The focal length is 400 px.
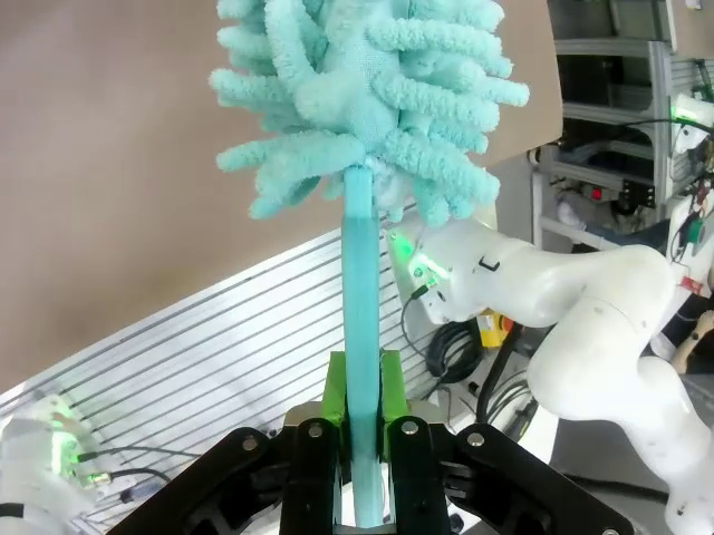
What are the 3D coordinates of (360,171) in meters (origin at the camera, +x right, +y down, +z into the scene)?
(0.001, -0.025, 0.097)

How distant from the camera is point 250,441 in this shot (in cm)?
9.7

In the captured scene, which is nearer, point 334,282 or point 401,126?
point 401,126

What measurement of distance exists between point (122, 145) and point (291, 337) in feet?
1.370

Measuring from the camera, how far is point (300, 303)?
640 mm

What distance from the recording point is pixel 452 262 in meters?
0.621

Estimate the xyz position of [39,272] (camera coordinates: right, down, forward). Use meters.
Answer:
(-0.318, -0.002, 0.315)

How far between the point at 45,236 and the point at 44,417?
366mm

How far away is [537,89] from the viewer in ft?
1.686

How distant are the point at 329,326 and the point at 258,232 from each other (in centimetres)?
30.1

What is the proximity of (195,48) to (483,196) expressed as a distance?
341 millimetres

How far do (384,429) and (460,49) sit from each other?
0.104 metres

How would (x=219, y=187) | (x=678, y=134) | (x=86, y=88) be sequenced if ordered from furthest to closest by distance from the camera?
1. (x=678, y=134)
2. (x=219, y=187)
3. (x=86, y=88)

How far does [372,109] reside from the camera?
0.089 meters

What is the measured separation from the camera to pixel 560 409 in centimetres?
41.7

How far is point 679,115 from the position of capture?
39.47 inches

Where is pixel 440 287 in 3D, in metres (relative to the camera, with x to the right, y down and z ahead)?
(0.137, 0.021, 0.672)

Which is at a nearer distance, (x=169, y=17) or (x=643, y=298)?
(x=169, y=17)

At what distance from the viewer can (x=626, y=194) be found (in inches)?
52.55

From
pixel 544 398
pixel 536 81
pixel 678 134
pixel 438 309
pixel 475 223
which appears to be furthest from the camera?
pixel 678 134

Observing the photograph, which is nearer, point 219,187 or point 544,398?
point 219,187

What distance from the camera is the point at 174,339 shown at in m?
0.563

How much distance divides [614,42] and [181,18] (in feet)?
4.785
